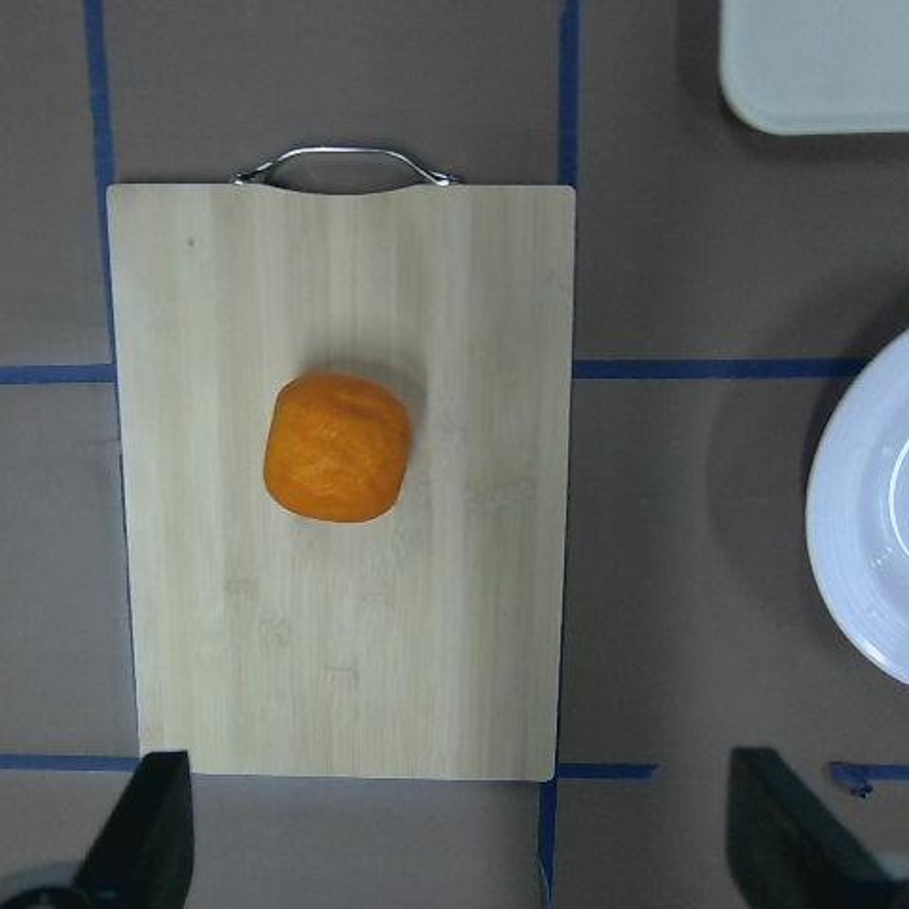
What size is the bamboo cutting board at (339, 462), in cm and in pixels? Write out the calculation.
Real span ≈ 31.1 cm
Endpoints: (337, 774), (341, 196)
Span in pixels = sqrt((341 - 337)^2 + (774 - 196)^2) = 578 px
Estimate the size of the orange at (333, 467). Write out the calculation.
Real span ≈ 6.9 cm
Endpoints: (323, 520), (352, 375)
Span in pixels = sqrt((352 - 323)^2 + (520 - 375)^2) = 148 px
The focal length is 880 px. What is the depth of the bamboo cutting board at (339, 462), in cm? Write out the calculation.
Depth = focal length * real span / span in pixels = 880 * 31.1 / 578 = 47.3 cm
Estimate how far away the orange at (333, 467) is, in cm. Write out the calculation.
Depth = focal length * real span / span in pixels = 880 * 6.9 / 148 = 41.0 cm
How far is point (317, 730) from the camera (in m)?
0.49
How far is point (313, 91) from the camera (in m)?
0.43
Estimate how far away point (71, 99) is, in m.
0.43
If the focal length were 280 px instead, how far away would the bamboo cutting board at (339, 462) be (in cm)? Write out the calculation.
Depth = focal length * real span / span in pixels = 280 * 31.1 / 578 = 15.1 cm
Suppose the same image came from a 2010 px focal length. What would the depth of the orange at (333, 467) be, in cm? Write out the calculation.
Depth = focal length * real span / span in pixels = 2010 * 6.9 / 148 = 93.7 cm
